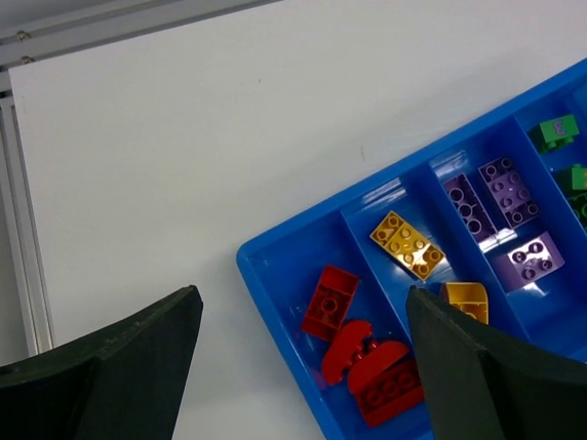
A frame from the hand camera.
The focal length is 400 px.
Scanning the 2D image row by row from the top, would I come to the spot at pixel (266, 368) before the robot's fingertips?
no
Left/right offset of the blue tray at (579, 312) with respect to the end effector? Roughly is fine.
9 in right
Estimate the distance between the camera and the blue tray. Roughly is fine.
14 in
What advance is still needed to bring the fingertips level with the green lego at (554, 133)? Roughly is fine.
9 in
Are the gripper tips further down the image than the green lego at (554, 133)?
yes
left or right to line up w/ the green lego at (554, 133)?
right
